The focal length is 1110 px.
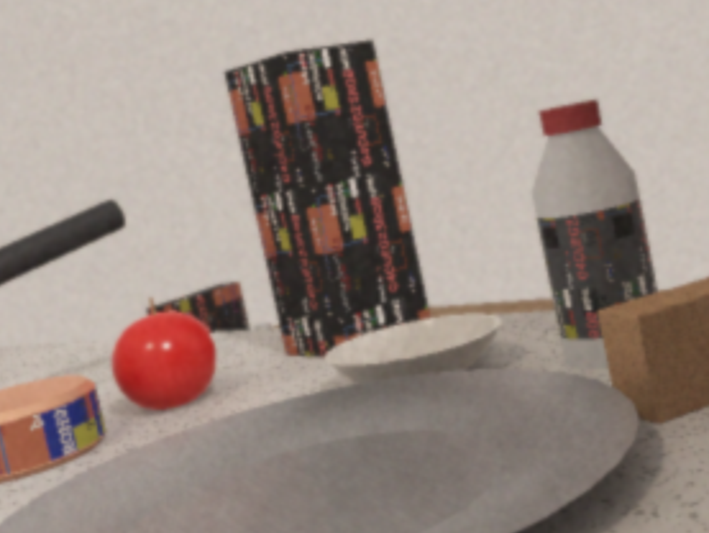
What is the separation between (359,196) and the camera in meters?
0.698

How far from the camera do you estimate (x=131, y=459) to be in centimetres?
51.4

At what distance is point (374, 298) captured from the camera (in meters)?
0.703

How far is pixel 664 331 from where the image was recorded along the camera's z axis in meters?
0.434

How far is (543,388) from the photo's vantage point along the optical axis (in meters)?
0.478

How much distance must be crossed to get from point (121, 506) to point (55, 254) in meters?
0.296

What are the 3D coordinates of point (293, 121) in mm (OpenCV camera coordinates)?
(-37, -89, 679)

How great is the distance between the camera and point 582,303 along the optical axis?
53.6 centimetres

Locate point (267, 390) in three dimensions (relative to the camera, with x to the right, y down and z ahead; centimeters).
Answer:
(-4.9, 7.1, 65.8)

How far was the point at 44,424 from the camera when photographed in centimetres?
58.3

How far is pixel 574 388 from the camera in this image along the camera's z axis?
1.522 feet

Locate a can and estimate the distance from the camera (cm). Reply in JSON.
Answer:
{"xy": [16, 431], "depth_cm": 57.7}

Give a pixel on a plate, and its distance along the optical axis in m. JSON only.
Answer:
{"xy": [298, 503], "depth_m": 0.431}

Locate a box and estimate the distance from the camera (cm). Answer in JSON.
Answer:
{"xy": [328, 196], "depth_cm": 68.5}
